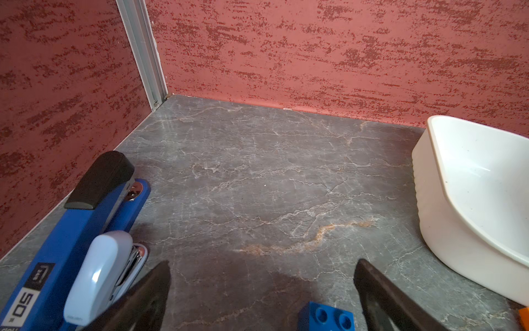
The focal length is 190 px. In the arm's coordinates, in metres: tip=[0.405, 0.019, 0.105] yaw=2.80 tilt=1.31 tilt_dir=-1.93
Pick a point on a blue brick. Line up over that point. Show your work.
Blue brick: pixel (318, 317)
Going straight down, the gripper lands at: (252, 319)
Gap right in the picture ≈ 0.044 m
Gap up in the picture ≈ -0.007 m
Picture right, in the arm's axes = (cos(yaw), sin(yaw)) = (cos(2.80), sin(2.80)) = (-0.942, 0.335)
Picture up, in the arm's axes = (-sin(yaw), cos(yaw)) = (-0.335, -0.942)
Move = gap right × picture right + gap up × picture up = 0.044 × (-0.942, 0.335) + (-0.007) × (-0.335, -0.942) = (-0.039, 0.021) m
New position = tip + move = (0.405, 0.019) + (-0.039, 0.021) = (0.366, 0.040) m
Distance to move = √((-0.039)² + 0.021²) = 0.044 m
Lined up already (within 0.02 m)? 0.044 ≥ 0.02, so no
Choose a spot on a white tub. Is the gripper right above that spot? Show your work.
White tub: pixel (471, 159)
Going straight down, the gripper lands at: (252, 319)
Gap right in the picture ≈ 0.362 m
Gap up in the picture ≈ 0.199 m
Picture right, in the arm's axes = (cos(yaw), sin(yaw)) = (cos(2.80), sin(2.80)) = (-0.942, 0.335)
Picture up, in the arm's axes = (-sin(yaw), cos(yaw)) = (-0.335, -0.942)
Move = gap right × picture right + gap up × picture up = 0.362 × (-0.942, 0.335) + 0.199 × (-0.335, -0.942) = (-0.408, -0.066) m
New position = tip + move = (0.405, 0.019) + (-0.408, -0.066) = (-0.003, -0.047) m
Distance to move = √((-0.408)² + (-0.066)²) = 0.413 m
Lined up (within 0.02 m)? 0.413 ≥ 0.02, so no
